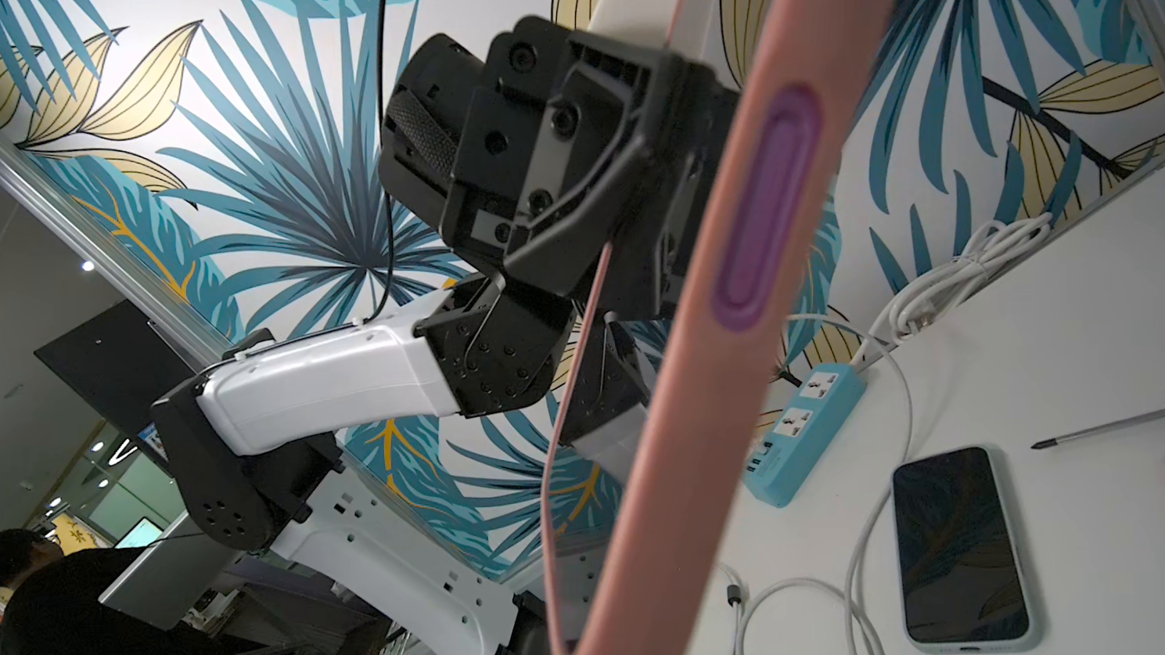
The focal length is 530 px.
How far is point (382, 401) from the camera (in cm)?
30.5
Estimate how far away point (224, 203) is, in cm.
64.9
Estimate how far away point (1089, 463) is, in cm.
35.8
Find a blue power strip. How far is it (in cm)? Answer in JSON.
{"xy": [791, 448], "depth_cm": 53.7}
